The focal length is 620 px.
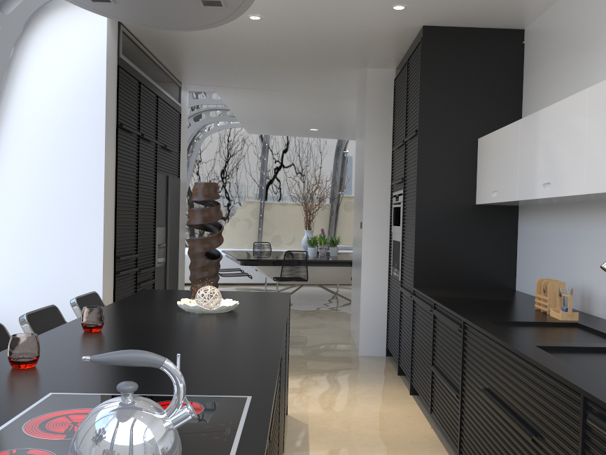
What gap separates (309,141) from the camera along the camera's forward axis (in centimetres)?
1271

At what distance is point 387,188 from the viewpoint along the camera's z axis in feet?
20.5

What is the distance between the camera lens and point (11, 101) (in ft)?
15.6

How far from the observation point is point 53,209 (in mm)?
4767

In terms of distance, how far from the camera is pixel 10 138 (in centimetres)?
477

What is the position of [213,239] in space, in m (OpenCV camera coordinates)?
(-1.16, 0.15, 8.11)

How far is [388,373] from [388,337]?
0.65 m

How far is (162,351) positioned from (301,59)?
425 cm

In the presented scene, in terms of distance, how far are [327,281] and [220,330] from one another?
24.5ft

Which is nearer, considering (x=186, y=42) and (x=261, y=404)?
(x=261, y=404)

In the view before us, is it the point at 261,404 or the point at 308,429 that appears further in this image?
the point at 308,429

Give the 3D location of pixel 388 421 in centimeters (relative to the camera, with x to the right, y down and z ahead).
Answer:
(58, 133, 421)

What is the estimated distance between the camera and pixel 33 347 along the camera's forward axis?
203 centimetres

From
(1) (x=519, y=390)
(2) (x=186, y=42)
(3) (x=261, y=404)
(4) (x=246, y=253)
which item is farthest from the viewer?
(4) (x=246, y=253)

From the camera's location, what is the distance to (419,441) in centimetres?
383

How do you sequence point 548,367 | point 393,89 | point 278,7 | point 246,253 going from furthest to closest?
point 246,253
point 393,89
point 278,7
point 548,367

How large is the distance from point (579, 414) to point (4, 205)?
4.30 m

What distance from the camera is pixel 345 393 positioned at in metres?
4.87

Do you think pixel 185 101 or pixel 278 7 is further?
pixel 185 101

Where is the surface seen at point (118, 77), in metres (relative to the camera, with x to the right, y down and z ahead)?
(-1.46, -1.19, 5.00)

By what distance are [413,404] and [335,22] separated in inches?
118

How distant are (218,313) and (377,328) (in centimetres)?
329

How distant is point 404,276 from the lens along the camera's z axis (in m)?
5.33
